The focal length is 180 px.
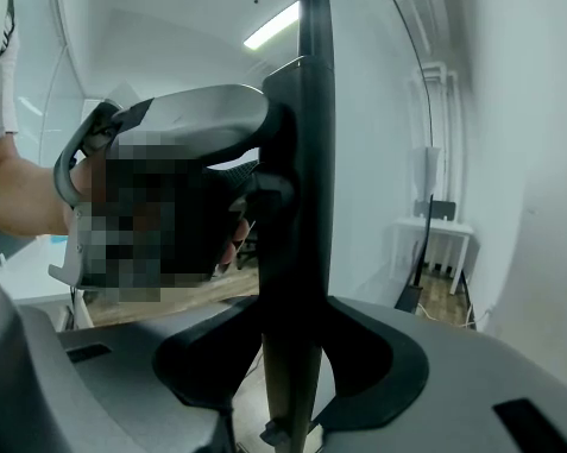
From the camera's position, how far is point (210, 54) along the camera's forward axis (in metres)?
2.434

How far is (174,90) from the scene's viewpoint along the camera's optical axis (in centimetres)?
234.9

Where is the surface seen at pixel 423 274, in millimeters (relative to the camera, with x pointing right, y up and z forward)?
(1926, -714, 2066)

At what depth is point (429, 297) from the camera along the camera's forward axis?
5.126 ft

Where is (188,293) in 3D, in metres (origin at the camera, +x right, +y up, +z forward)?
(-1.060, -0.756, 1.865)

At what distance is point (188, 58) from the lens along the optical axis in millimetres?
2250

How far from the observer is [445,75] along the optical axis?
135.1 centimetres

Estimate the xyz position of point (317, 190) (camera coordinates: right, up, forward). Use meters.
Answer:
(0.016, 0.016, 0.081)

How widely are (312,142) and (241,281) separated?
227.0cm

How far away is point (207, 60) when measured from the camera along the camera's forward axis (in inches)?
96.87

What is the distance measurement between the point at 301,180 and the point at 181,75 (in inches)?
153.96

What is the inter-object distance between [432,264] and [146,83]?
5.294m

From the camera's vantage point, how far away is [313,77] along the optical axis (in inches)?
2.64

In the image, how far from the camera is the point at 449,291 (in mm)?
1563

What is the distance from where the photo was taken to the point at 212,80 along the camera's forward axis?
106.12 inches
